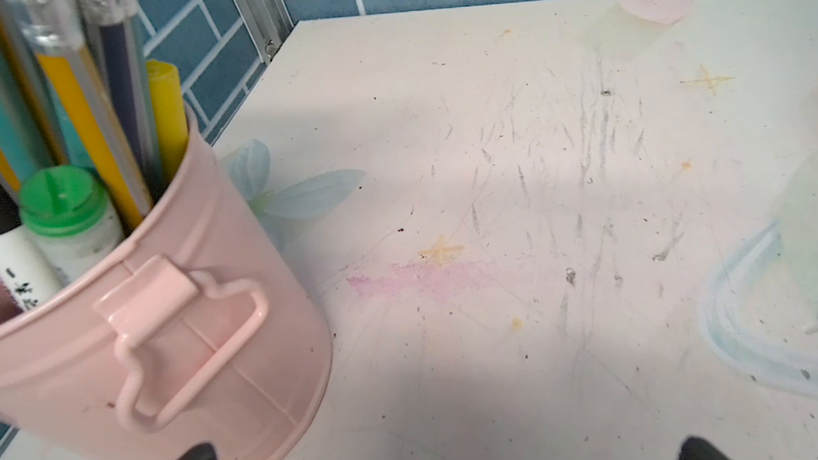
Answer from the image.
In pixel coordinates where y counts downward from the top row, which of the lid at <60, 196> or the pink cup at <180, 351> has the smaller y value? The lid.
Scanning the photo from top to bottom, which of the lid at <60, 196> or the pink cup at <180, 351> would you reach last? The pink cup.
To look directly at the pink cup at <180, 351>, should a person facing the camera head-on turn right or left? Right.
